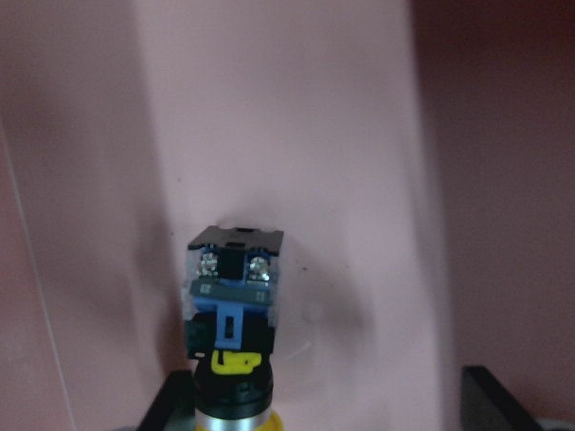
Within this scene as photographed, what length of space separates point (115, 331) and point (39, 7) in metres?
0.126

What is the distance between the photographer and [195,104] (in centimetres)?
16.5

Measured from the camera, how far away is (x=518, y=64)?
6.20 inches

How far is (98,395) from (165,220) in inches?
3.20

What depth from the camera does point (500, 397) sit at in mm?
121

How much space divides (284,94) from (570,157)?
109 mm

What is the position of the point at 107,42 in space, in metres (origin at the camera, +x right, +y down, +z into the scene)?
(-0.066, -0.063, 0.162)

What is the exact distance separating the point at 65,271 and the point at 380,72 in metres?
0.144

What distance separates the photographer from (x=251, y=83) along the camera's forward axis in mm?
163

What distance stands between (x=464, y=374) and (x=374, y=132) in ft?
0.290

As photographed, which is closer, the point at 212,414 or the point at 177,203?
the point at 212,414

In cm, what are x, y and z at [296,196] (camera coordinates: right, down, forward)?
(0.4, -0.7, 16.9)

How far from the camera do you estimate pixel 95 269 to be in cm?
17.5

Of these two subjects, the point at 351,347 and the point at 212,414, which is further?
the point at 351,347

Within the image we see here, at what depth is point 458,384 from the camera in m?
0.130

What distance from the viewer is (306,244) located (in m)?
0.172

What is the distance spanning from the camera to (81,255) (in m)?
0.174

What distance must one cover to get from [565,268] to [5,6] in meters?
0.231

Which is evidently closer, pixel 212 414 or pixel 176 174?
pixel 212 414

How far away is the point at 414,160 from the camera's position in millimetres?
165

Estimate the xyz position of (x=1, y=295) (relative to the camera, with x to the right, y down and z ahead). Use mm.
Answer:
(-105, 29, 161)
